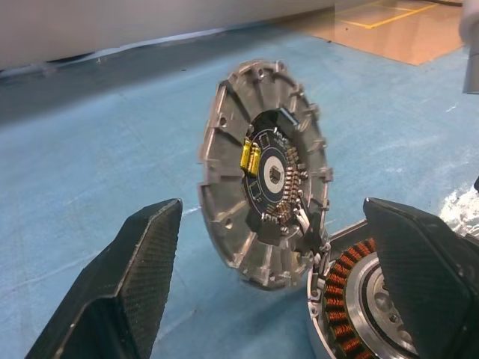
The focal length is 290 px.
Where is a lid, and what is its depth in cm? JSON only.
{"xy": [266, 179], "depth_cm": 13.7}
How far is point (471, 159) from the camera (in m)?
0.25
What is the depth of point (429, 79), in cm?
37.0
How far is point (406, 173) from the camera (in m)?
0.24
